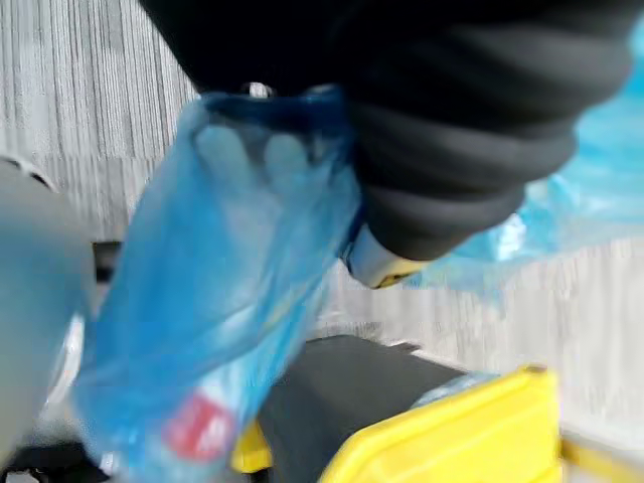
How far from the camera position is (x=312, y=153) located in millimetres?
87

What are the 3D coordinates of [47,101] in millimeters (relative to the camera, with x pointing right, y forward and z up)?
(-439, 469, 231)

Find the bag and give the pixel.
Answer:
(222, 302)

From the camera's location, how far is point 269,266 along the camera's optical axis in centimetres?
10.6

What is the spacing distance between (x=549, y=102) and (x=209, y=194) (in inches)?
3.39

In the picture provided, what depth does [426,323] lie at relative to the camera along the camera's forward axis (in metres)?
0.822

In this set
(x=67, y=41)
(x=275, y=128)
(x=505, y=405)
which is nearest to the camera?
(x=275, y=128)

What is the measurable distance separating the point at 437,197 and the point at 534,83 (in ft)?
0.081

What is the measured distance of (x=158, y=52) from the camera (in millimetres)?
541

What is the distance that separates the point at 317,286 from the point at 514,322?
1.076 m

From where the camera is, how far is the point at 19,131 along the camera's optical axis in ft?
1.483

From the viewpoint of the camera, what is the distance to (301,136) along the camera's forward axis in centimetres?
8.6

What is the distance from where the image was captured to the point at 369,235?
0.087 m

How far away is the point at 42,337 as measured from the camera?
14.4 cm

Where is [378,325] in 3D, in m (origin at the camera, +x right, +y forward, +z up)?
(0.118, 0.744, -0.185)

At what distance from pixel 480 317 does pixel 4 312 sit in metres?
1.002

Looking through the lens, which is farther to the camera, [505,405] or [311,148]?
[505,405]
